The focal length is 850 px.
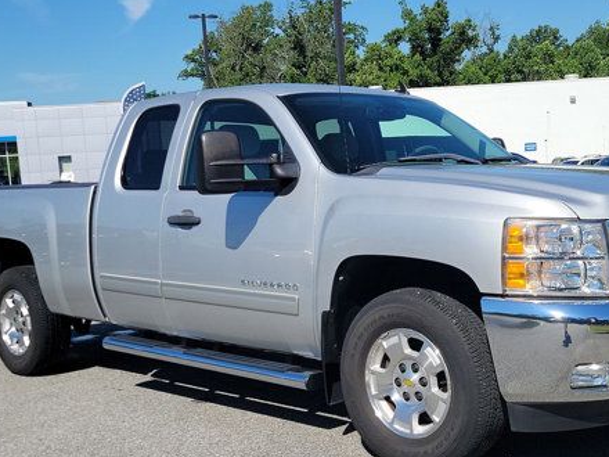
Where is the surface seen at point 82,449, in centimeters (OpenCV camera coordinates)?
(-126, 126, 487)

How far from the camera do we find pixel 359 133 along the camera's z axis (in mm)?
5053

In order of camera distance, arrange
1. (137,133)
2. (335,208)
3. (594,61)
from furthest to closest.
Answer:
(594,61) → (137,133) → (335,208)

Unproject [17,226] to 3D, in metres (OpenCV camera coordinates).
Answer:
(-2.18, -0.01, 6.62)

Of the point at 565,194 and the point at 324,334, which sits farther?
the point at 324,334

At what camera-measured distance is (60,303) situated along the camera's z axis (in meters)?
6.32

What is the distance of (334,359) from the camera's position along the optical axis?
4.52 metres

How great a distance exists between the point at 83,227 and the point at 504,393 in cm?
337

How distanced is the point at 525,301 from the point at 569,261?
26 cm

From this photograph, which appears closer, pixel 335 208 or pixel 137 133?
pixel 335 208

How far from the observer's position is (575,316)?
11.6 ft

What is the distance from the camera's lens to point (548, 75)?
6368 centimetres

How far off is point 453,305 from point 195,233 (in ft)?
5.95

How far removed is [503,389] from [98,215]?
3204 millimetres

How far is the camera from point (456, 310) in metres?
3.93

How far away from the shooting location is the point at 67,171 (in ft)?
175

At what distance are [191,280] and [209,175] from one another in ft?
2.76

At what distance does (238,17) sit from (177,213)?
67.2 m

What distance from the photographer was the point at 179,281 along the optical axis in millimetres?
5250

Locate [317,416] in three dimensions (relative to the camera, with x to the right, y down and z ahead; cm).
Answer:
(8, 117, 524)

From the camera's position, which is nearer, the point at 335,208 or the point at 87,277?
the point at 335,208

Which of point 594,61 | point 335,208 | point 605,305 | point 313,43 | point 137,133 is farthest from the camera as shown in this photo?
point 594,61

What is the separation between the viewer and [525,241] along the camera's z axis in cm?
366
